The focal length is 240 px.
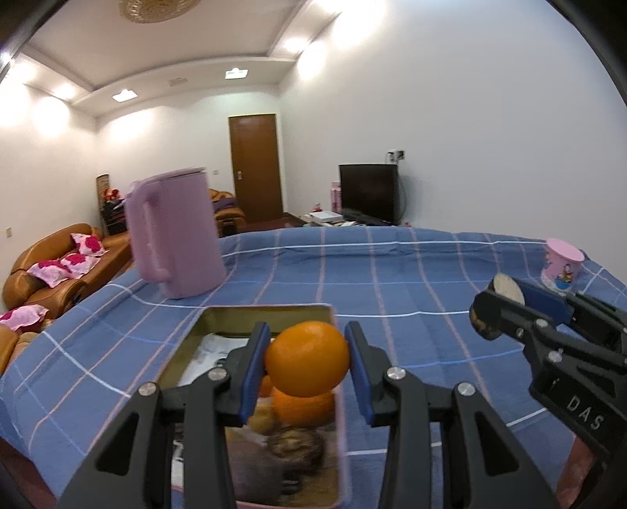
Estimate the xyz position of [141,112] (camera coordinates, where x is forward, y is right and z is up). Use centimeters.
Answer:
(280.7, -292.8, 274.3)

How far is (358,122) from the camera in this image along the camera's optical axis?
1886 millimetres

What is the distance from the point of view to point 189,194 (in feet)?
1.107

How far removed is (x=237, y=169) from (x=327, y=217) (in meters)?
2.573

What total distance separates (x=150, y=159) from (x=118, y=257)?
216.2cm

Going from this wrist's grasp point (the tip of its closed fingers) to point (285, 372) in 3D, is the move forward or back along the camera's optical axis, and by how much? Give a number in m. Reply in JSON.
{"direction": "back", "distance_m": 0.037}

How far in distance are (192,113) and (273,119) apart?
1524mm

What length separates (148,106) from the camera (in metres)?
2.822

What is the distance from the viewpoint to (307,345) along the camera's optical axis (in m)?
0.097

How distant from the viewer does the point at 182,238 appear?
34.8 centimetres

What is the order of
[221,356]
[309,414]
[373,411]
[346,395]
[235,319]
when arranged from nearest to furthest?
[373,411]
[309,414]
[346,395]
[221,356]
[235,319]

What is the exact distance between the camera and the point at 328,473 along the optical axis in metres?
0.120

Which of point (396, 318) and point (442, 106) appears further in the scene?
point (442, 106)

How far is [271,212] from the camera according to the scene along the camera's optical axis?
14.526 feet

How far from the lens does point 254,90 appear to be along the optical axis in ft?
11.407

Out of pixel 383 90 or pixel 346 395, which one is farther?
pixel 383 90

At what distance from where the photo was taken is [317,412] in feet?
0.491

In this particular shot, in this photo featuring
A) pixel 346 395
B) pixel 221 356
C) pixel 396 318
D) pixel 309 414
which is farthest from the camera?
pixel 396 318

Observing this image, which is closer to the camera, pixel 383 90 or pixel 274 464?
pixel 274 464

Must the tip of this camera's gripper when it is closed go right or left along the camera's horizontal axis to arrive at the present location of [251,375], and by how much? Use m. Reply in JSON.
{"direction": "left", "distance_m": 0.020}

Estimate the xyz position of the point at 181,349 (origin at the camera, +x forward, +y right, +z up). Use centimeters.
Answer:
(19.8, -12.0, -7.8)

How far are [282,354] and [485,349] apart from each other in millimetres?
250

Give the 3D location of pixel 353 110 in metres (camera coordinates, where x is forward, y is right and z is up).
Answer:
(1.884, 0.444, 1.492)

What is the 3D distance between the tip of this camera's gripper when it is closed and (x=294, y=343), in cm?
3.3

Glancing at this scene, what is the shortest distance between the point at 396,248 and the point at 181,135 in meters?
4.341

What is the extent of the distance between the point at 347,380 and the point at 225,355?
0.134 metres

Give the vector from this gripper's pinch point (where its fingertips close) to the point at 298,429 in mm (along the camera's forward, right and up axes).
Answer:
(12, -6, -80)
